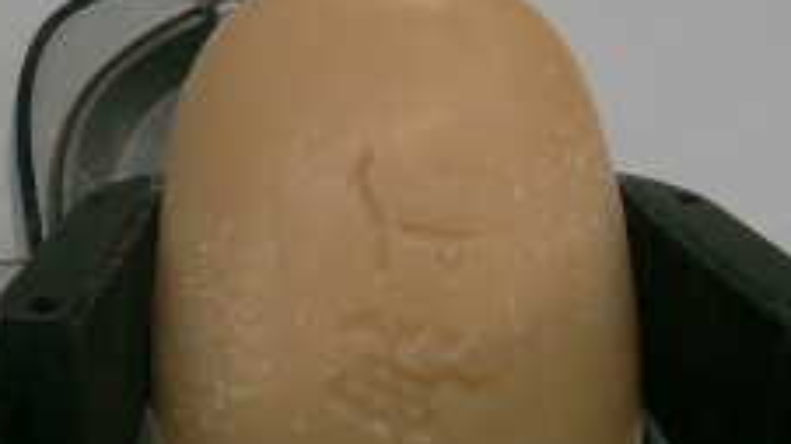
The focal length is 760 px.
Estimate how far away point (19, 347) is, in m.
0.067
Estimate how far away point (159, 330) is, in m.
0.084
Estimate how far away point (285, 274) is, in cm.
7.7
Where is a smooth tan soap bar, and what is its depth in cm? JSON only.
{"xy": [393, 344], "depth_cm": 7.4}
